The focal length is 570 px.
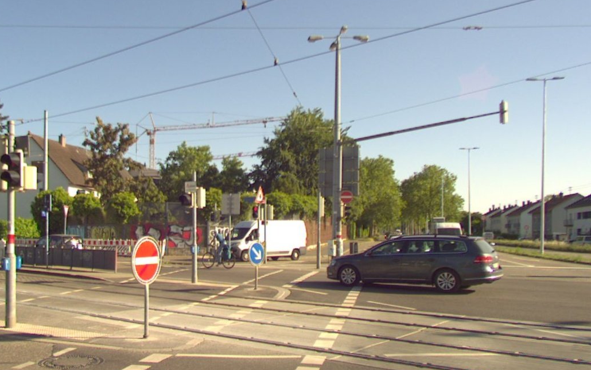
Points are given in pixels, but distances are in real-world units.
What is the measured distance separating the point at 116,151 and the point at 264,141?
21755 millimetres

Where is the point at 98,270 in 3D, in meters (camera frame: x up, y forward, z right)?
(-3.13, 20.84, -7.48)

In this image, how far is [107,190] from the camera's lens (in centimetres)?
4492

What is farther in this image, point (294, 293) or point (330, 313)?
point (294, 293)

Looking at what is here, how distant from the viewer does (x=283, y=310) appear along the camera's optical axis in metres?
11.7

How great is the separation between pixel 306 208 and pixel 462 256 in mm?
29463

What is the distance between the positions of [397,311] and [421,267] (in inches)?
170

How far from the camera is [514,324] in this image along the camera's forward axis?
34.1ft

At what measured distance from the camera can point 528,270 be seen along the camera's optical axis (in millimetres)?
15768

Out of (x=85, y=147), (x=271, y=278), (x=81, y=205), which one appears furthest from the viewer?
(x=85, y=147)

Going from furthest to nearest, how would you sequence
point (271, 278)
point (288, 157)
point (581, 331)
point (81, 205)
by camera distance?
point (288, 157) > point (81, 205) > point (271, 278) > point (581, 331)

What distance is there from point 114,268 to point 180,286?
4883 millimetres

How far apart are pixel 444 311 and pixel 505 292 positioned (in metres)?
4.39

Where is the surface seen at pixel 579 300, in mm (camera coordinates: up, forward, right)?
(-2599, 14320, 6338)

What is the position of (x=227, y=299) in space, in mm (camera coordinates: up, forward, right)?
(-2658, 13517, -1620)

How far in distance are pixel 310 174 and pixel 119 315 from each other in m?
49.0

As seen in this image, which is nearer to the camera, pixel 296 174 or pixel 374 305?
pixel 374 305

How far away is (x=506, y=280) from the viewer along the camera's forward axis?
15209 millimetres

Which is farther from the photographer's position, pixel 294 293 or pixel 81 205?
pixel 81 205

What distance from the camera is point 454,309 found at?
12299 mm

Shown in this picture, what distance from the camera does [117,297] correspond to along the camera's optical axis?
43.9ft

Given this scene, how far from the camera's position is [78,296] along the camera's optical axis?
13414 mm

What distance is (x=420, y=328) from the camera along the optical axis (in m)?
9.78
